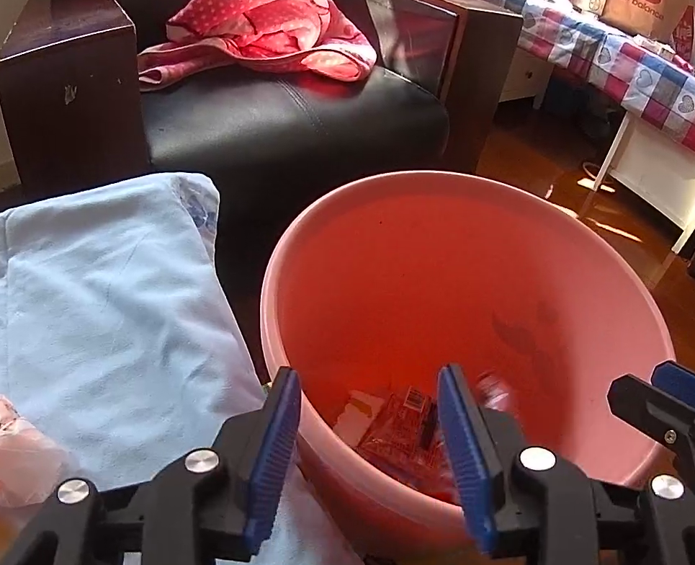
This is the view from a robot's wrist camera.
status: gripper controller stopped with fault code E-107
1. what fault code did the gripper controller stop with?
E-107
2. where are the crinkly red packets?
in the bottom of the pink bin
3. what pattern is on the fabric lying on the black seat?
it's covered in small light polka dots.
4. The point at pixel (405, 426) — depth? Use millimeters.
About 355 millimetres
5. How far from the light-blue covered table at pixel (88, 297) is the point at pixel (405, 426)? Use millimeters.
About 260 millimetres
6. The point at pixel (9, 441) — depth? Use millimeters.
About 130 millimetres
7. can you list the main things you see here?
there's a big pink bin with some wrappers in it, a light blue cloth, a black chair with a pinkish-red cloth on it, a table with a checkered cover, and the gripper's fingers.
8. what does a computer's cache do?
it keeps recently or often used data close by so it can be reached faster.
